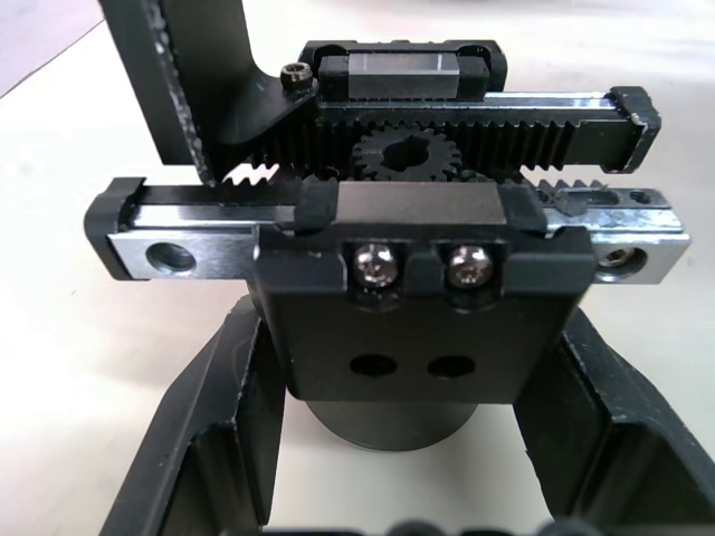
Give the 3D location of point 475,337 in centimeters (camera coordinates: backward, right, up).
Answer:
(-6.1, 1.7, -1.0)

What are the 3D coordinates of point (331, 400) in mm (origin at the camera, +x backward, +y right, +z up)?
(-73, -4, -22)

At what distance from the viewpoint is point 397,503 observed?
91mm

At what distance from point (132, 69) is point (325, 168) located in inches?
1.42

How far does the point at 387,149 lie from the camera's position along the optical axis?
69mm

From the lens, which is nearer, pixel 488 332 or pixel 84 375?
pixel 488 332

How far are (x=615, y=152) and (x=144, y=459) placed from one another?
90 millimetres

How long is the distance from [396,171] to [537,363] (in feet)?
0.124

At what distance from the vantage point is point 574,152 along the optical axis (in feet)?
0.252

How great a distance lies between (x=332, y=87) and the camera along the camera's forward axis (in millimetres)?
74

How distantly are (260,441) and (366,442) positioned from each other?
0.035 m

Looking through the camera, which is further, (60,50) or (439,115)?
(60,50)

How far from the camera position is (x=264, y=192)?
65mm

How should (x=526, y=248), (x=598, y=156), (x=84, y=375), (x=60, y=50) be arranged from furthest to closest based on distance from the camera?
(x=60, y=50)
(x=84, y=375)
(x=598, y=156)
(x=526, y=248)

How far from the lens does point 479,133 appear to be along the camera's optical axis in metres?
0.076

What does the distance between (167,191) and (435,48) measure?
0.050 m

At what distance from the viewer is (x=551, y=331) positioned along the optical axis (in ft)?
0.199

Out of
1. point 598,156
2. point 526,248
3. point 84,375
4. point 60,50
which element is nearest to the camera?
point 526,248

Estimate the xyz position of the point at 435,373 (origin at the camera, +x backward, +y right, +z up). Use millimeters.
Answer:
(-67, 12, -16)

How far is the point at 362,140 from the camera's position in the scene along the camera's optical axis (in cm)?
7.2

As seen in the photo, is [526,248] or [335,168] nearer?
[526,248]

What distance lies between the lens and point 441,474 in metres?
0.095
